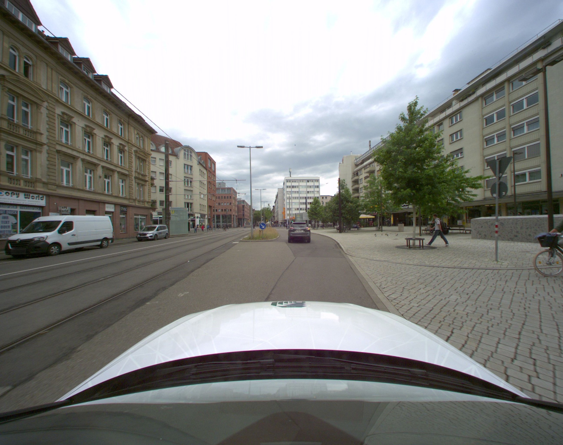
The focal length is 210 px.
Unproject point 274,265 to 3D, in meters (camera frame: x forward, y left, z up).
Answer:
(7.47, 0.40, -1.55)

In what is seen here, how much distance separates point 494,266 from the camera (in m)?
6.73

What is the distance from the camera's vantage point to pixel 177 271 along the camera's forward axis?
22.3 ft

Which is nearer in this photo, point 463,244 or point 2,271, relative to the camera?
point 2,271

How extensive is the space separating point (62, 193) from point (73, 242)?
7712mm

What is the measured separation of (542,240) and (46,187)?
28104mm

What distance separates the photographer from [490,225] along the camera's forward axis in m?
14.3

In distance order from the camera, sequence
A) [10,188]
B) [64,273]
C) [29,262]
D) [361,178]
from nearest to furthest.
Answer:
1. [64,273]
2. [29,262]
3. [10,188]
4. [361,178]

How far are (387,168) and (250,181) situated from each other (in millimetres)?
12060

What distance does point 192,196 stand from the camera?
165 ft

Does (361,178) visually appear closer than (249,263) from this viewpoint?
No

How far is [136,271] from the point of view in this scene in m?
7.02

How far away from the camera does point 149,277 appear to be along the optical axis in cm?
613

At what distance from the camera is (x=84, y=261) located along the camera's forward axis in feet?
30.9

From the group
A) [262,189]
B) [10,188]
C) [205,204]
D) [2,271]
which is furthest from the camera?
[205,204]

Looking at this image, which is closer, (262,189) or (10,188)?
(10,188)

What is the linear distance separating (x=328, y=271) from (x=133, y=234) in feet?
95.7

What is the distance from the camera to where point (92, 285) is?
536 cm

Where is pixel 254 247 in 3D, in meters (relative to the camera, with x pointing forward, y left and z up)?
(13.29, 1.95, -1.65)

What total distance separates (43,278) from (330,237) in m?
20.2

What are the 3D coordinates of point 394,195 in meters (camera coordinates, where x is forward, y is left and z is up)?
(11.17, -5.77, 1.35)

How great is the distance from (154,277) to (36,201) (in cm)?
1804

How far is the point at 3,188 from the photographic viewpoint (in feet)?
45.0
